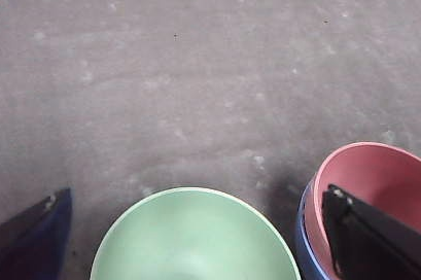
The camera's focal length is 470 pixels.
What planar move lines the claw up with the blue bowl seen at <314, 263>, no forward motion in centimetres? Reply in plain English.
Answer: Centering the claw on the blue bowl seen at <314, 263> means moving it 8.9 cm to the right and 16.6 cm down.
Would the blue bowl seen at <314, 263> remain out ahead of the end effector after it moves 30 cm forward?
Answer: Nope
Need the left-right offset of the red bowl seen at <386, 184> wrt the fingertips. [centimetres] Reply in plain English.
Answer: The lateral shift required before the jaws line up with the red bowl seen at <386, 184> is 16.8 cm to the right.
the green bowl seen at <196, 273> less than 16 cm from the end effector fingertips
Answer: Nope
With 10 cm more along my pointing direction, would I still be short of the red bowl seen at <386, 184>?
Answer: Yep
